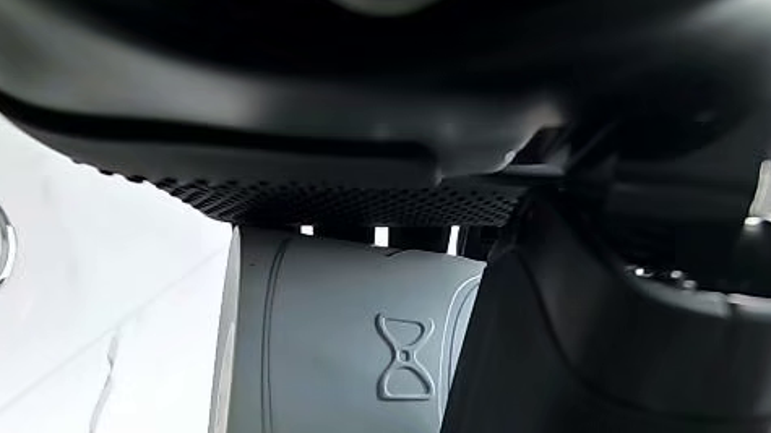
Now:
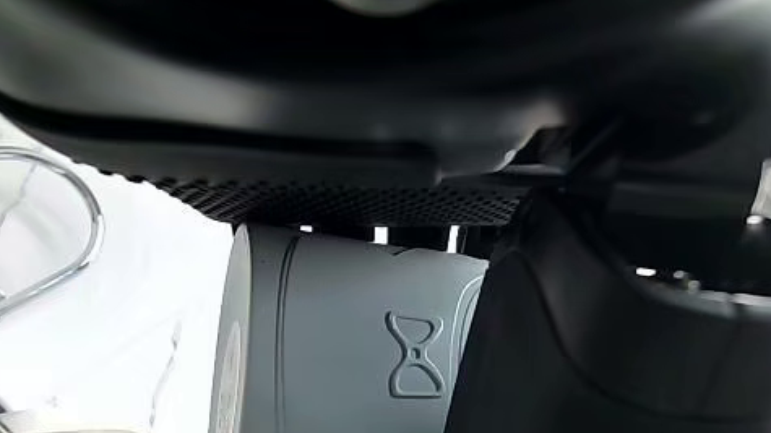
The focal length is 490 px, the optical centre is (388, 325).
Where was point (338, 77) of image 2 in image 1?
on the gripper
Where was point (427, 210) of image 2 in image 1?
on the gripper
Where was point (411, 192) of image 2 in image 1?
on the gripper
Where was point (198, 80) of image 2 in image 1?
on the gripper
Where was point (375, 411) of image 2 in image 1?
moved
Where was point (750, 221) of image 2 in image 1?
on the gripper
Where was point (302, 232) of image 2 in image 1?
moved
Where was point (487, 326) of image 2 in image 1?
on the gripper
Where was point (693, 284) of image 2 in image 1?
on the gripper
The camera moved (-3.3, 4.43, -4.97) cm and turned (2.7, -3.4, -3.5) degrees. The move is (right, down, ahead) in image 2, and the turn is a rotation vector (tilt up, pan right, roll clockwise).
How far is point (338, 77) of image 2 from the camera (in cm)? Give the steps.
Match in image 1: it moves with the camera, so can't triangulate
Depth by eye ≈ 4.8 cm
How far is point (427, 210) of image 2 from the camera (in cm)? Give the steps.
Match in image 1: it moves with the camera, so can't triangulate
Depth by eye ≈ 8.2 cm
